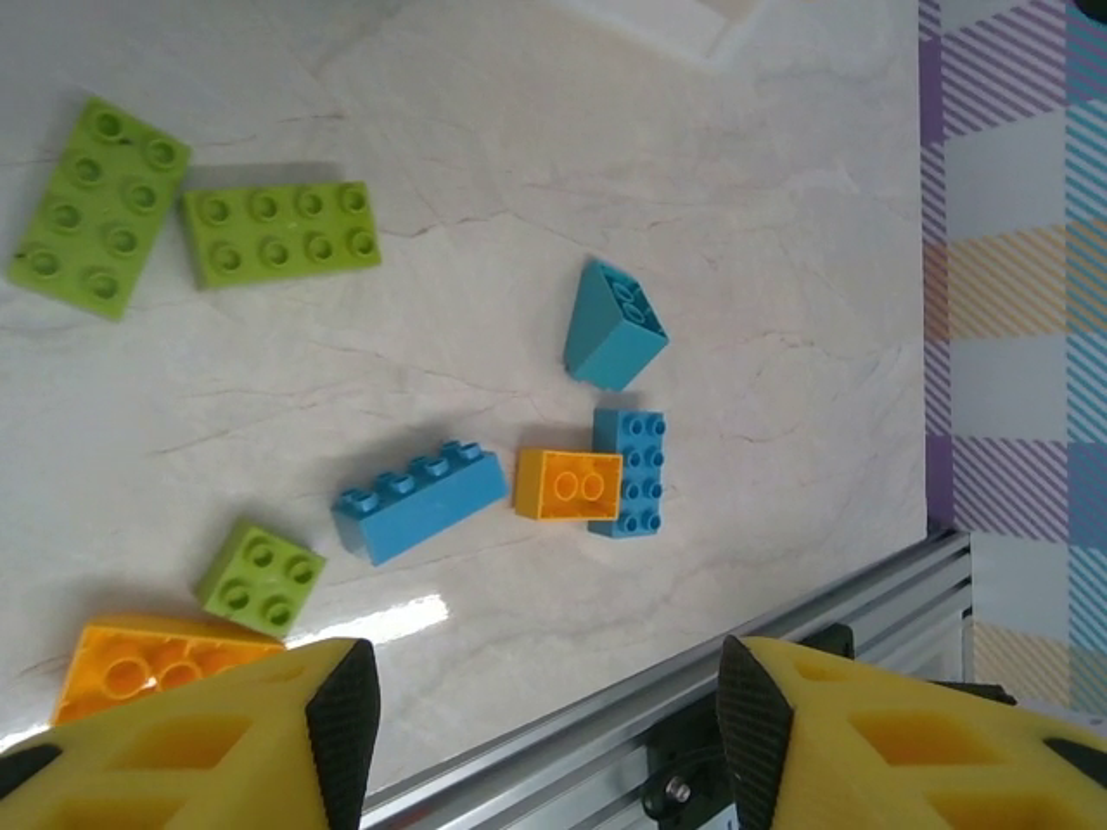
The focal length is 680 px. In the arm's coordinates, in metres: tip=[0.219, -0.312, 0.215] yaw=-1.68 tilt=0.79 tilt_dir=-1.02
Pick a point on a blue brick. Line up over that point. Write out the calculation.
Blue brick: at (419, 502)
Where the gripper would land: (214, 514)
Gap right in the picture: about 0.065 m
Gap up in the picture: about 0.002 m
Picture right, in the arm's axes = (cos(yaw), sin(yaw)) = (cos(-1.68), sin(-1.68)) = (-0.109, -0.994)
Picture up, in the arm's axes = (-sin(yaw), cos(yaw)) = (0.994, -0.109)
Move = gap right * picture right + gap up * picture up = 0.065 * (-0.109, -0.994) + 0.002 * (0.994, -0.109) = (-0.005, -0.065) m
New position = tip + move = (0.219, -0.312) + (-0.005, -0.065) = (0.214, -0.377) m
Length of the move = sqrt((-0.005)^2 + (-0.065)^2) = 0.065 m
Lined up before the move (within 0.02 m)? 0.065 >= 0.02, so no
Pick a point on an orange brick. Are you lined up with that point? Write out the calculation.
Orange brick: at (569, 486)
Where the gripper would land: (214, 514)
Gap right in the picture: about 0.148 m
Gap up in the picture: about 0.001 m
Picture right, in the arm's axes = (cos(yaw), sin(yaw)) = (cos(-1.68), sin(-1.68)) = (-0.109, -0.994)
Picture up, in the arm's axes = (-sin(yaw), cos(yaw)) = (0.994, -0.109)
Move = gap right * picture right + gap up * picture up = 0.148 * (-0.109, -0.994) + 0.001 * (0.994, -0.109) = (-0.015, -0.147) m
New position = tip + move = (0.219, -0.312) + (-0.015, -0.147) = (0.204, -0.459) m
Length of the move = sqrt((-0.015)^2 + (-0.147)^2) = 0.148 m
Lined up (within 0.02 m)? 0.148 >= 0.02, so no
